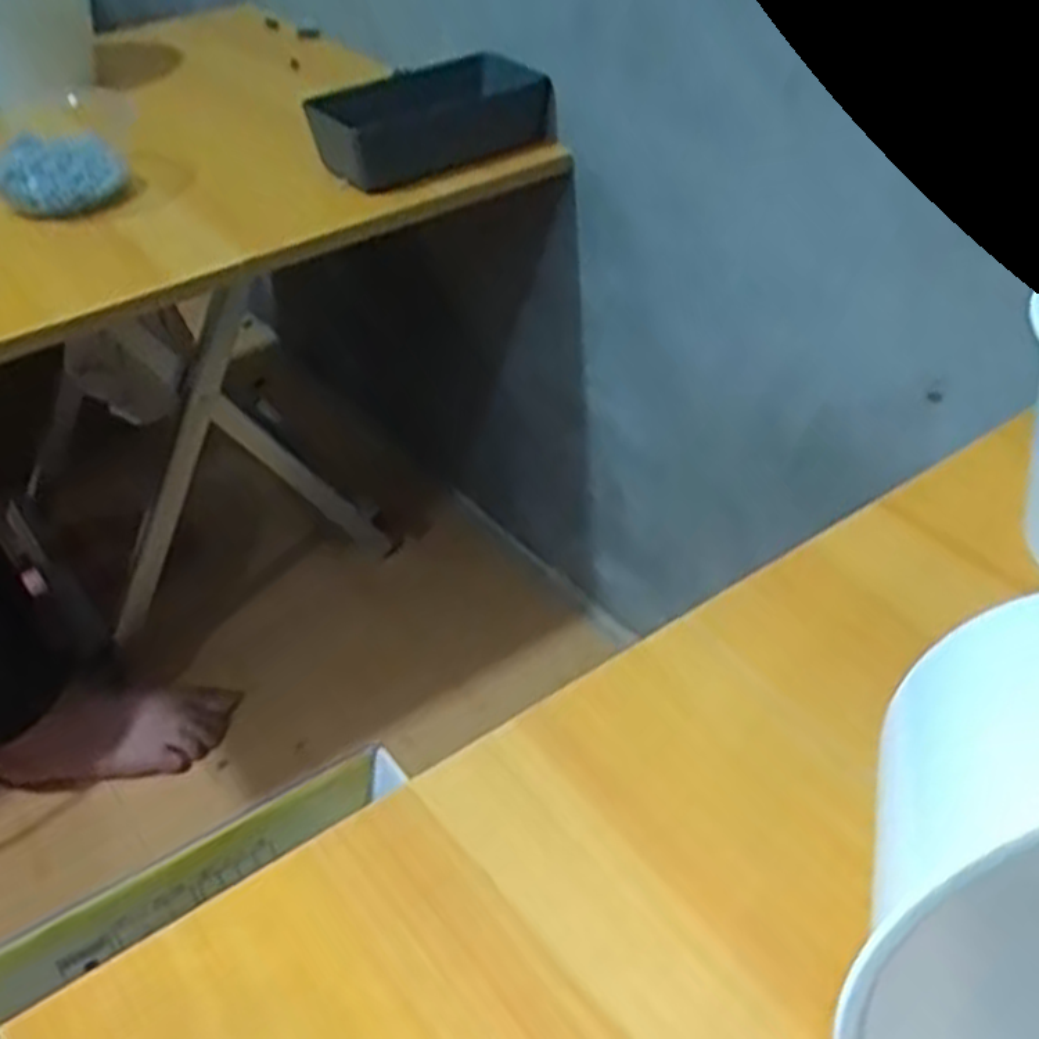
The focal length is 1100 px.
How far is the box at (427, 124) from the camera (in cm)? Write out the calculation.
Opposite edges: (320, 153), (552, 83)
True size ≈ 19.0 cm
Size in the image = √((552 - 320)² + (153 - 83)²) = 242 px
Distance from the camera = focal length · true size / size in the image = 1100 · 19.0 / 242 = 86.4 cm
